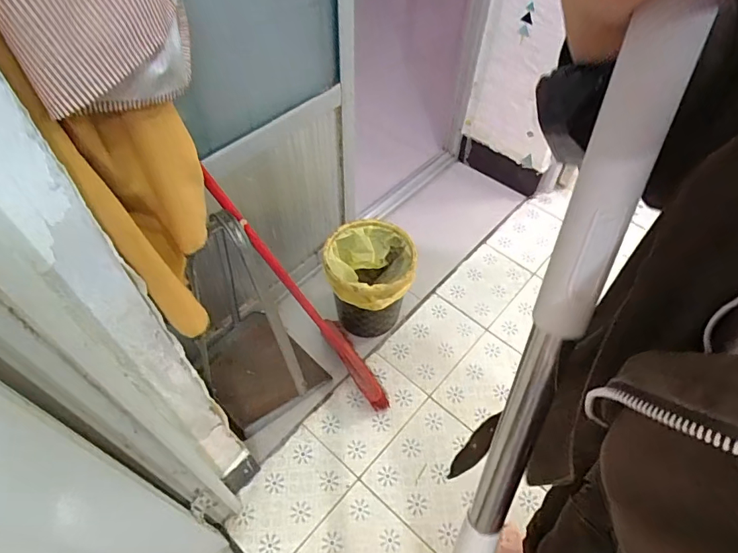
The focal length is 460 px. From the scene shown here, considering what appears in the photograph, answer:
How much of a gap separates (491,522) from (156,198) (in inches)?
21.27

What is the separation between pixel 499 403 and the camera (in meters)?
1.33

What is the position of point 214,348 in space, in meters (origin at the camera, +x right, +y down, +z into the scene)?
(-0.445, 0.209, 1.335)

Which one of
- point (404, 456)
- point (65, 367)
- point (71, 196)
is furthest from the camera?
point (404, 456)

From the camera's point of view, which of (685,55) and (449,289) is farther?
(449,289)

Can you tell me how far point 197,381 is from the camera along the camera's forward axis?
0.77 m

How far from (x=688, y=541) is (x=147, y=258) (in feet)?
1.79

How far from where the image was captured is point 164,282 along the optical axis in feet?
1.91

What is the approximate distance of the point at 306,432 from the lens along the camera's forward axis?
1.27m

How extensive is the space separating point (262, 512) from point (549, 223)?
56.60 inches

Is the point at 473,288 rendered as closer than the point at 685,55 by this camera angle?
No

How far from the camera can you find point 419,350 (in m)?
1.44

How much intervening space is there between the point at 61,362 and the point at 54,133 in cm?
23.5

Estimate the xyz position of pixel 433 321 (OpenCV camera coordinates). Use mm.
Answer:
(213, 146, 1509)

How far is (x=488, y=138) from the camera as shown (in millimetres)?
1945

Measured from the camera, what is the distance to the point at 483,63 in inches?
70.13

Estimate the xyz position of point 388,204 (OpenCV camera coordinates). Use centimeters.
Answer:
(7.7, -28.8, 183.5)

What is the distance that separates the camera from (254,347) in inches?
54.61

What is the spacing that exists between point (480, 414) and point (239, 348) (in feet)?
2.38

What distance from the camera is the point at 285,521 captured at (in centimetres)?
113.8

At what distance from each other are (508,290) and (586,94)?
1.42 meters

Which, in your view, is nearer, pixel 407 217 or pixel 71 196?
pixel 71 196

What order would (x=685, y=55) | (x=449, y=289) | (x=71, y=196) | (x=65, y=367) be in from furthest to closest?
1. (x=449, y=289)
2. (x=65, y=367)
3. (x=71, y=196)
4. (x=685, y=55)
